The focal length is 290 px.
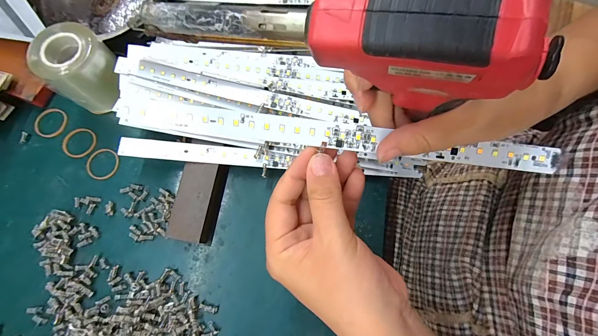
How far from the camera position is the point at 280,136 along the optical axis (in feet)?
0.631

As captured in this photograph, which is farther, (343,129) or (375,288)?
(343,129)

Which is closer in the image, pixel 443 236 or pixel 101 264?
pixel 101 264

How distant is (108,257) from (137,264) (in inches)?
1.16

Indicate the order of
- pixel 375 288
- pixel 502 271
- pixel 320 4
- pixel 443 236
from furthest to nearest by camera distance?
pixel 443 236 → pixel 502 271 → pixel 375 288 → pixel 320 4

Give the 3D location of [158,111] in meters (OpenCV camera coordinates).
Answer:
(-0.091, -0.037, 0.189)

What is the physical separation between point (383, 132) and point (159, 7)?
0.142 m

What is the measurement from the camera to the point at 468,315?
0.891ft

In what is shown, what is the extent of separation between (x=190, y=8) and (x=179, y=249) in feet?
0.692

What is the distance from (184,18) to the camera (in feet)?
0.444

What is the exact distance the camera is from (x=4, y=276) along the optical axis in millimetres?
266

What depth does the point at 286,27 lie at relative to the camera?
125 mm

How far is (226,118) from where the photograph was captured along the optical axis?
19.1 cm

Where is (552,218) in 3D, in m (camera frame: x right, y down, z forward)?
(0.178, 0.035, 0.205)

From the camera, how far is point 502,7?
0.096 meters

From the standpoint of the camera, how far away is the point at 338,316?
0.171 meters

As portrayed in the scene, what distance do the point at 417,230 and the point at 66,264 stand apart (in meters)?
0.362

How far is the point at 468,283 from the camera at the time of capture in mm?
276

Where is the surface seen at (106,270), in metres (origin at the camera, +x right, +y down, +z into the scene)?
(-0.175, 0.093, 0.266)

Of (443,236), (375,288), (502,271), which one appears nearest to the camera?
(375,288)

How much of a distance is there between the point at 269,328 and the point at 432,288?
6.63 inches

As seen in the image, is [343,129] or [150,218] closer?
[343,129]

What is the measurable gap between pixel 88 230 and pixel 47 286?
0.055 metres
